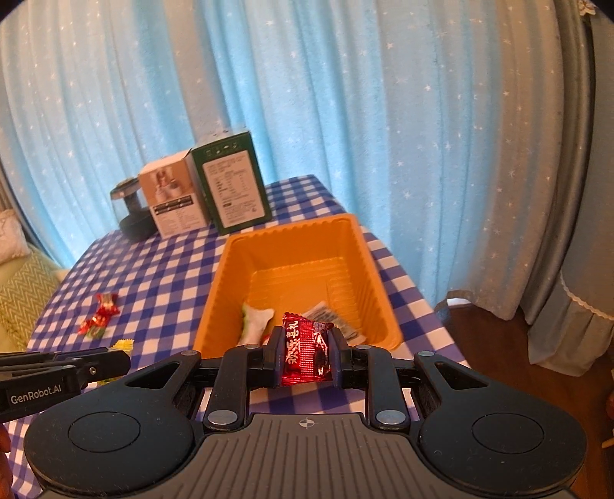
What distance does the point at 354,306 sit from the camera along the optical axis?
386 mm

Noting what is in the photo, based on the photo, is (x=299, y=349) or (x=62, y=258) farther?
(x=62, y=258)

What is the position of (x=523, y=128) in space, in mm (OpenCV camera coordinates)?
(741, -467, 687)

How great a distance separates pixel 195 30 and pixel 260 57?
0.212m

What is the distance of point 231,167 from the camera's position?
1.789ft

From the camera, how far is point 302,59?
0.640 meters

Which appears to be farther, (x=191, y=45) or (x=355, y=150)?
(x=355, y=150)

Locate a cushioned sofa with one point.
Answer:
[22,291]

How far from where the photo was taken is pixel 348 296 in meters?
0.405

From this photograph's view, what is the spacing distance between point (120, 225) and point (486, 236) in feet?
4.257

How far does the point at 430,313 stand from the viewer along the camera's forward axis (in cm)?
34.5

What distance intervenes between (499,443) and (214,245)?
601 millimetres

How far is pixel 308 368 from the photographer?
0.416ft

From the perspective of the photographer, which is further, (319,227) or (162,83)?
(162,83)

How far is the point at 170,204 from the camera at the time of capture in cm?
63.7

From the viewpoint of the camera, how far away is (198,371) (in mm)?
84

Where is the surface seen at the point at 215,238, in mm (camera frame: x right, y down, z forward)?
(-199, -60, 614)

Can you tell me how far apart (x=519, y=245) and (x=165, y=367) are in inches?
48.13
